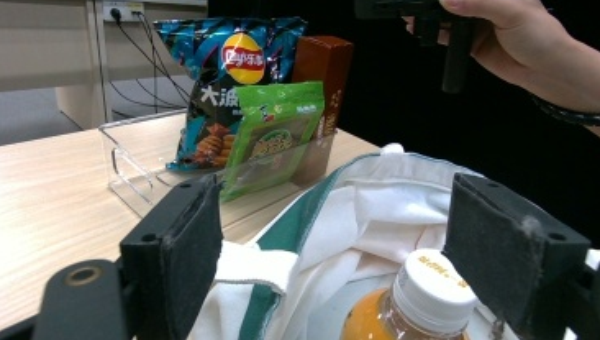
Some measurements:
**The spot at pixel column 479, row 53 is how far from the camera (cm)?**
The spot at pixel column 479, row 53 sits 37.4 centimeters from the camera.

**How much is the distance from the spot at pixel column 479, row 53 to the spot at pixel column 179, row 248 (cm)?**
The 3D distance between the spot at pixel column 479, row 53 and the spot at pixel column 179, row 248 comes to 39.6 centimeters.

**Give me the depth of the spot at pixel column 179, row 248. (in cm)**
The camera sees the spot at pixel column 179, row 248 at a depth of 7.4 centimeters.

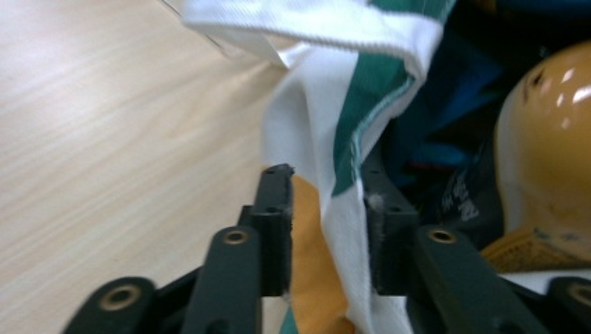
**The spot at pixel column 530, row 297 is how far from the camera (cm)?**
The spot at pixel column 530, row 297 sits 6.0 centimeters from the camera.

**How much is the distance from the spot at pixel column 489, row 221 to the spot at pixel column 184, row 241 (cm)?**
The 3D distance between the spot at pixel column 489, row 221 and the spot at pixel column 184, row 241 comes to 14.8 centimeters.

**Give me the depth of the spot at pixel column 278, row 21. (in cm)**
The camera sees the spot at pixel column 278, row 21 at a depth of 9.8 centimeters.

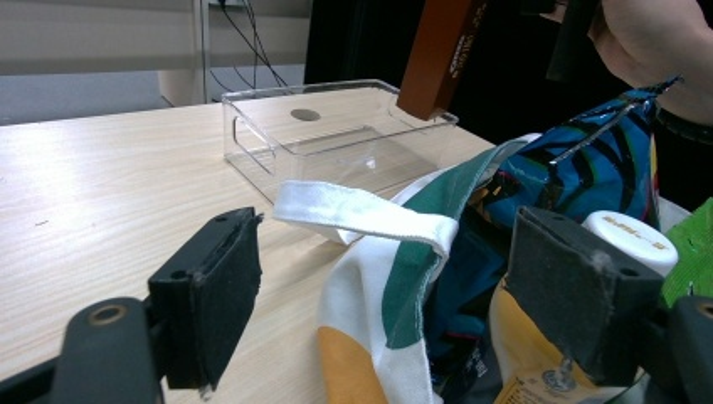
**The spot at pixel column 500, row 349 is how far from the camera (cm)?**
The spot at pixel column 500, row 349 sits 15.9 centimeters from the camera.

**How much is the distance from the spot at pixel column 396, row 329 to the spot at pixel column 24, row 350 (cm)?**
The 3D distance between the spot at pixel column 396, row 329 and the spot at pixel column 24, row 350 comes to 21.8 centimeters.

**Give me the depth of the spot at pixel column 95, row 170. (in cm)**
The camera sees the spot at pixel column 95, row 170 at a depth of 36.7 centimeters.

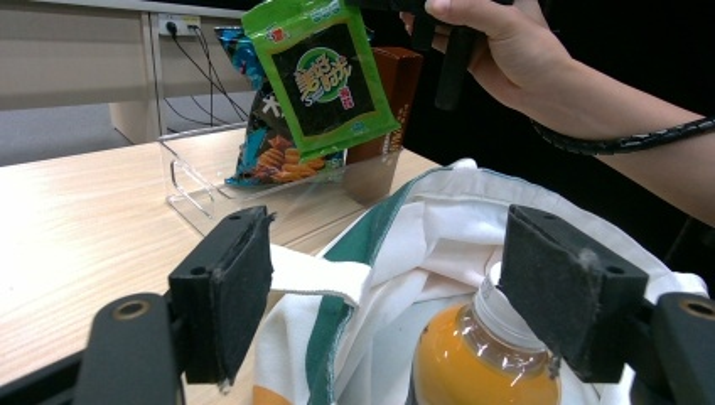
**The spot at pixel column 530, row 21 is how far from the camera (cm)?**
The spot at pixel column 530, row 21 sits 29.0 centimeters from the camera.

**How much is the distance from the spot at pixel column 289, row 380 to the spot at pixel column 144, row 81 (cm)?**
The 3D distance between the spot at pixel column 289, row 380 and the spot at pixel column 144, row 81 comes to 169.2 centimeters.

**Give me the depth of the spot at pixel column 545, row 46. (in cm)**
The camera sees the spot at pixel column 545, row 46 at a depth of 29.1 centimeters.

